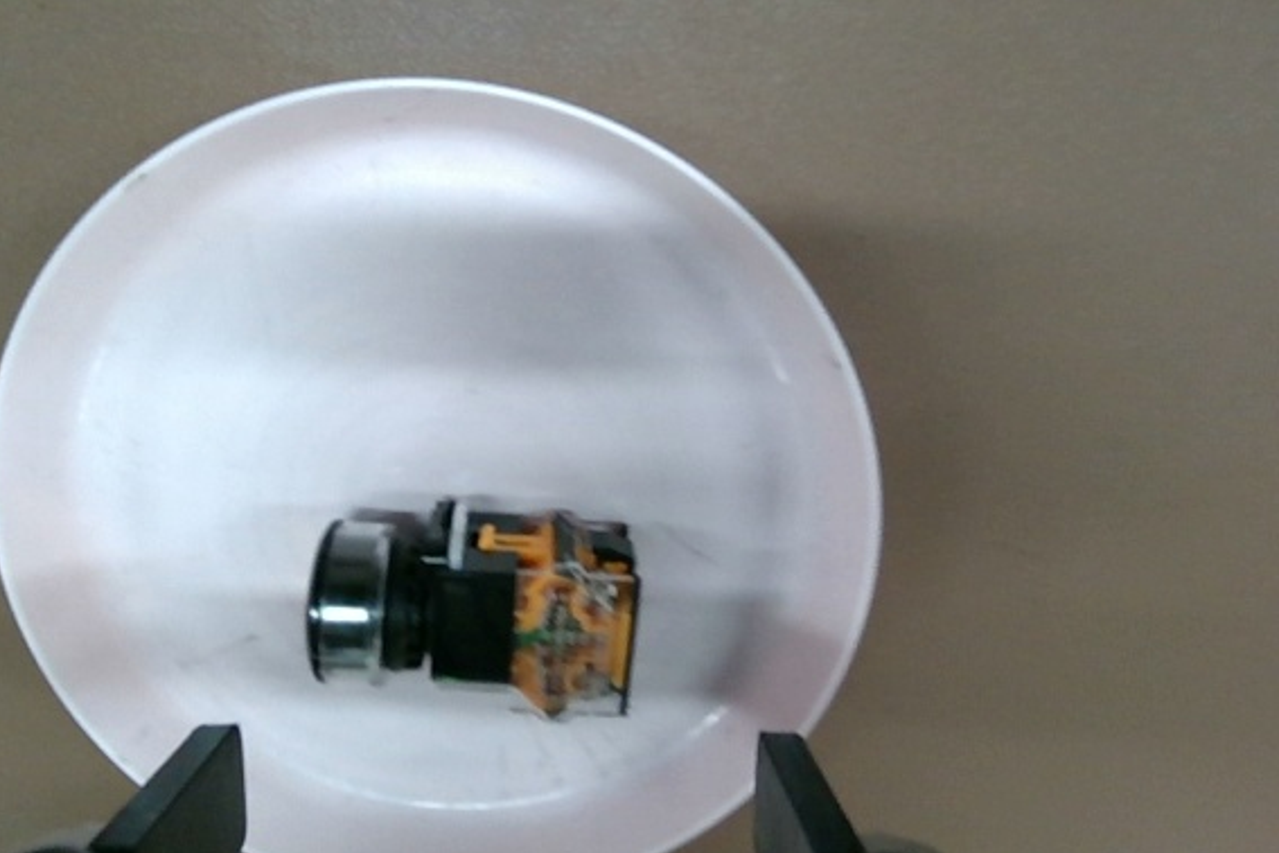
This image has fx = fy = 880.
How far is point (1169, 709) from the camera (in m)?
0.211
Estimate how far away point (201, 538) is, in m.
0.201
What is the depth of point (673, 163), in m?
0.157
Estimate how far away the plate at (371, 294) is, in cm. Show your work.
Physical span ≈ 18.1 cm
Opposite edges: (61, 247), (811, 728)
Span in the image = √((811 − 61)² + (728 − 247)²) = 891 px
Depth = focal length × physical span ÷ span in the image = 880 × 18.1 ÷ 891 = 17.9 cm
